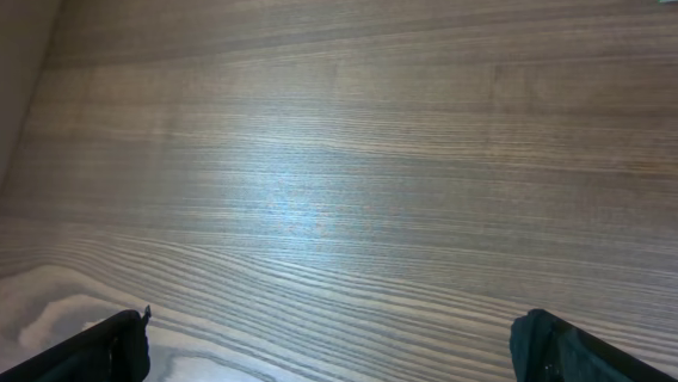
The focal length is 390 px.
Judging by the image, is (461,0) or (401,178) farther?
(461,0)

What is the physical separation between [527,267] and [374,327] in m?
0.14

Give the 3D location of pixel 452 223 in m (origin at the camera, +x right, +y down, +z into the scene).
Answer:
(0.105, 0.030, 0.358)

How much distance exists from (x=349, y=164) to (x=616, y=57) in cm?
26.5

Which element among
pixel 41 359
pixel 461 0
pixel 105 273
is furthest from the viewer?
pixel 105 273

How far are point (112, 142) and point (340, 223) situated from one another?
324 millimetres

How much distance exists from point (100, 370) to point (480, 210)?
1.082 ft

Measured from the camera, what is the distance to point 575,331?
7.9 centimetres

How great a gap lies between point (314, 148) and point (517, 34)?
0.23 meters

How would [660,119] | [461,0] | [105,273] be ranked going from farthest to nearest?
[105,273] → [461,0] → [660,119]

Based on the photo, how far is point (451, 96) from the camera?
0.39 m

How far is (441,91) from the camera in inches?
15.37

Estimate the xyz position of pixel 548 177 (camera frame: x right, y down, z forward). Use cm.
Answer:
(18.7, -1.2, 34.6)

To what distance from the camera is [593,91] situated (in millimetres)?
352

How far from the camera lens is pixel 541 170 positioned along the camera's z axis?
34.8 centimetres

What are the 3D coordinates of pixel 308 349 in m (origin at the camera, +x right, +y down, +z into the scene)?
(-0.029, 0.151, 0.368)

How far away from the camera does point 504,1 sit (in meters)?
0.39

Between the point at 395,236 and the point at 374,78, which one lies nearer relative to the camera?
the point at 395,236

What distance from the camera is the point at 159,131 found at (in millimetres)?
475

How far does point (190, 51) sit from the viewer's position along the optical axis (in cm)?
49.2

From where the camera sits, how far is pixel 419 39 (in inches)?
16.15

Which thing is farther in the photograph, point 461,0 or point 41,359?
point 461,0

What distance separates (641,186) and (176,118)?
1.594ft
